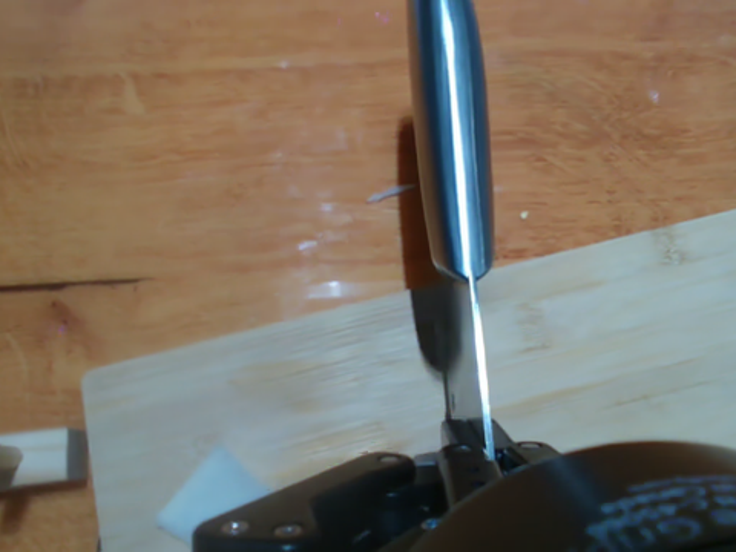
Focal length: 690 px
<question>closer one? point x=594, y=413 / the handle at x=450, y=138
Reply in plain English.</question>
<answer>The nearer one is the handle at x=450, y=138.</answer>
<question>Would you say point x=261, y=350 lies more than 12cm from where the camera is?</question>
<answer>yep</answer>
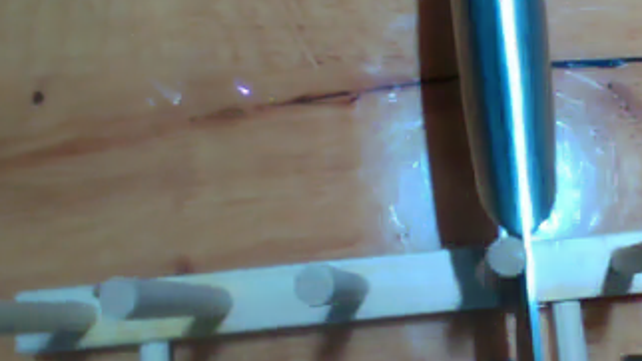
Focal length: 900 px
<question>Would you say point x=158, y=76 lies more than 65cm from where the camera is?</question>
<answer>nope</answer>
